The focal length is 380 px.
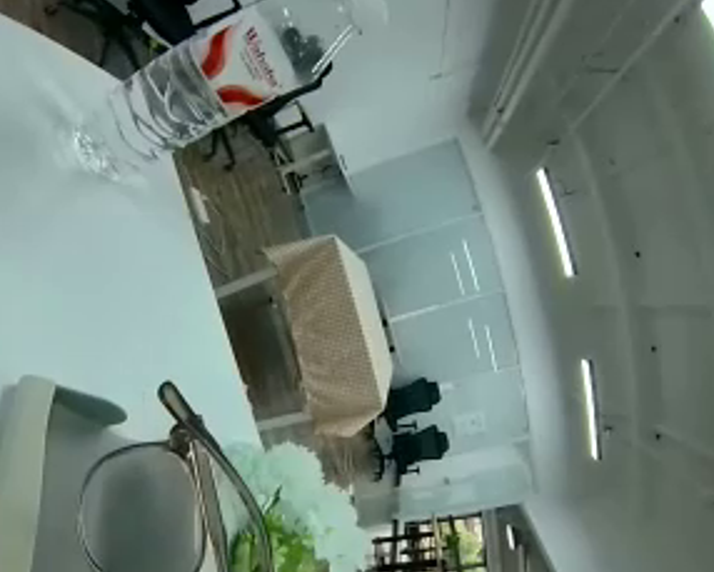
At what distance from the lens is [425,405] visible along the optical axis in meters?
4.821

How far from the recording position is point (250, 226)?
299.8 centimetres

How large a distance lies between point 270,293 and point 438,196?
3156 millimetres

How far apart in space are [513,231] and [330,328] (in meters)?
4.147

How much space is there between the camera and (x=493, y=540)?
18.192ft

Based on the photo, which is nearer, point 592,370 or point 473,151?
point 592,370

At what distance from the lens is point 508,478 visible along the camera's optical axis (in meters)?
4.936

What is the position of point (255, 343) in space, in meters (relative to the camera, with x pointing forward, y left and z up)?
(2.370, 0.647, -0.355)

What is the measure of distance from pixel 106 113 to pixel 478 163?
5501mm

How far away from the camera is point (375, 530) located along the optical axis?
11.853ft

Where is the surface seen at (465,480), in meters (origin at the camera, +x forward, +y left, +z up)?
(4.977, -1.688, -2.673)

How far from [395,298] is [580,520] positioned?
3.784 metres

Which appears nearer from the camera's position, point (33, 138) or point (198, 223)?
point (33, 138)

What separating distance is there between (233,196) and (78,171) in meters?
2.752

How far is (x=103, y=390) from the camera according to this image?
7.66 inches

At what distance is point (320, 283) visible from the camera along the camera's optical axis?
1711mm

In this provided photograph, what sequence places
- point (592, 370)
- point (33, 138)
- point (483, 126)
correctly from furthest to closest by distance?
point (483, 126) → point (592, 370) → point (33, 138)

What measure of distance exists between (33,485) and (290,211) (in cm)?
461.2

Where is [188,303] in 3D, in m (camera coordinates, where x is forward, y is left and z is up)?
(0.337, 0.157, -0.011)

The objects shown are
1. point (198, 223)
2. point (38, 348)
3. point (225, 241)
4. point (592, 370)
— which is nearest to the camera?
point (38, 348)

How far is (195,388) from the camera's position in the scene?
0.983 feet

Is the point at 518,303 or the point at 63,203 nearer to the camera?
the point at 63,203

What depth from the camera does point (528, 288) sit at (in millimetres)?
5068
